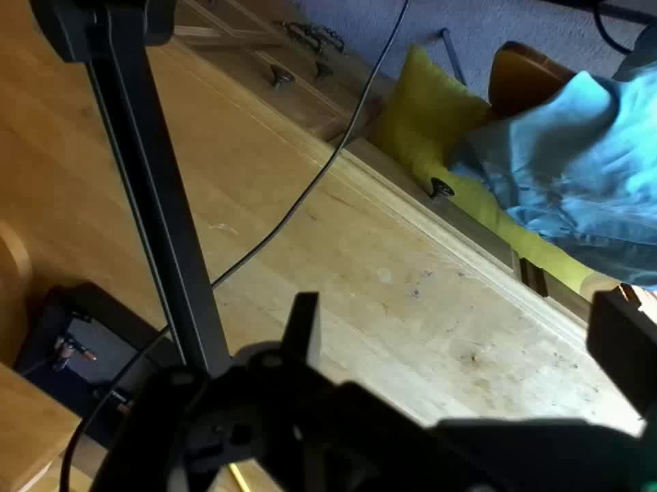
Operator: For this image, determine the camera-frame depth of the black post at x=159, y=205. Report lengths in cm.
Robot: 26.6
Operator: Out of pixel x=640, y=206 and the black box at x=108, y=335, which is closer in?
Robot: pixel x=640, y=206
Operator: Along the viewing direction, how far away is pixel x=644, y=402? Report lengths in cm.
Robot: 12.4
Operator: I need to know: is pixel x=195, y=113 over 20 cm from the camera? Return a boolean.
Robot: true
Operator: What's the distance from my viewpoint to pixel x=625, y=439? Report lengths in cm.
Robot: 8.6
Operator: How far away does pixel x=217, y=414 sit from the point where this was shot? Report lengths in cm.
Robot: 11.2
